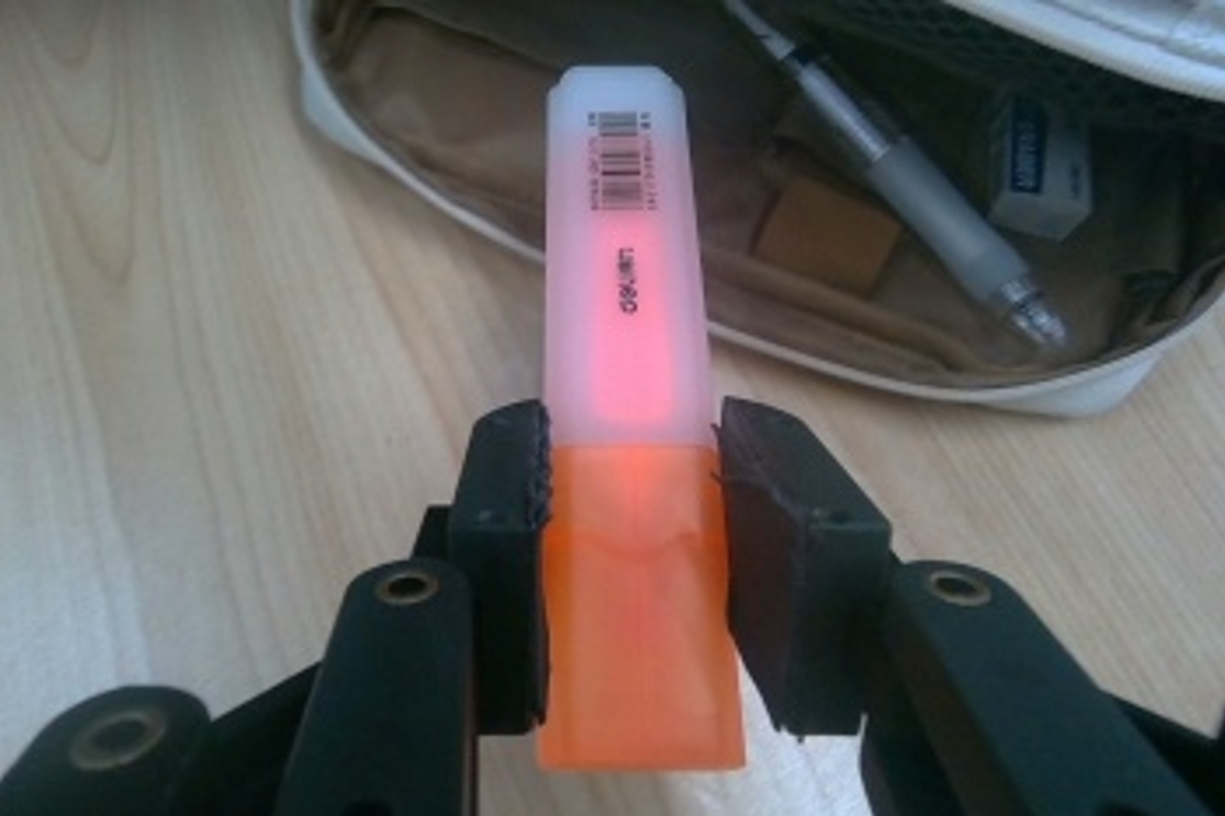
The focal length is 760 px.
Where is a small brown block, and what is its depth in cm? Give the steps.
Pixel: (820, 229)
Edges: (775, 209), (881, 262)
Apparent size = √((881 − 775)² + (262 − 209)²) = 119 px
Real size ≈ 2.6 cm
Depth = focal length × real size / apparent size = 760 × 2.6 / 119 = 16.6 cm
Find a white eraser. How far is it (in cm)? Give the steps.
Pixel: (1055, 166)
Edges: (1002, 164), (1089, 171)
Apparent size = √((1089 − 1002)² + (171 − 164)²) = 87 px
Real size ≈ 1.9 cm
Depth = focal length × real size / apparent size = 760 × 1.9 / 87 = 16.6 cm
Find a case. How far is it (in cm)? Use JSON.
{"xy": [439, 106], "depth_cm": 19.6}
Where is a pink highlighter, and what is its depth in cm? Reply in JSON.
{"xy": [621, 264], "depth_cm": 10.5}
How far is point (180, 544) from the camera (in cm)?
15.1
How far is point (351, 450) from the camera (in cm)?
15.9
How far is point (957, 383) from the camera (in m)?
0.155
